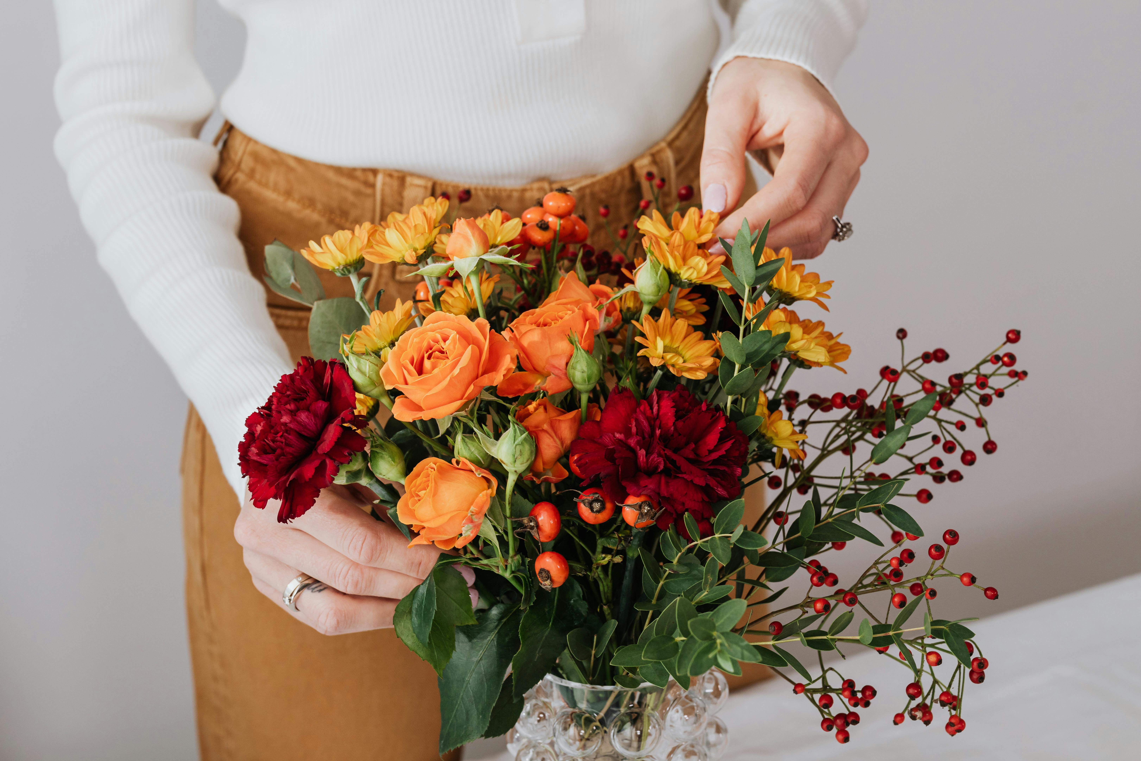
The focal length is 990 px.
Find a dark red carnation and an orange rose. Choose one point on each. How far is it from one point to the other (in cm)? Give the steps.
Dark red carnation: at (664, 452), depth ~ 40.6 cm
Orange rose: at (445, 365), depth ~ 39.6 cm
Offset across the image ~ 9.6 cm
Depth offset = 40.6 - 39.6 = 1.0 cm
Distance = sqrt(offset across the image**2 + depth offset**2) = sqrt(9.6**2 + 1.0**2) = 9.7 cm
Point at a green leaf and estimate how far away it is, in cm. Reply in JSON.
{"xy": [476, 674], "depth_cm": 48.7}
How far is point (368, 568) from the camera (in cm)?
52.9
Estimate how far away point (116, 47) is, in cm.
72.2
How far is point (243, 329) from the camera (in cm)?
65.9
